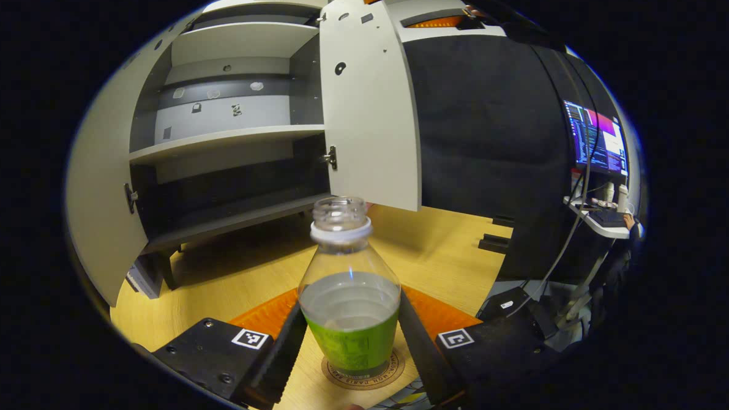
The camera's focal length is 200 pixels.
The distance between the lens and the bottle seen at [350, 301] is 9 cm.
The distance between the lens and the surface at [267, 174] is 57 cm.
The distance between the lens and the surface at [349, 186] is 42 cm.
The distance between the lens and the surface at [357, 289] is 10 cm.
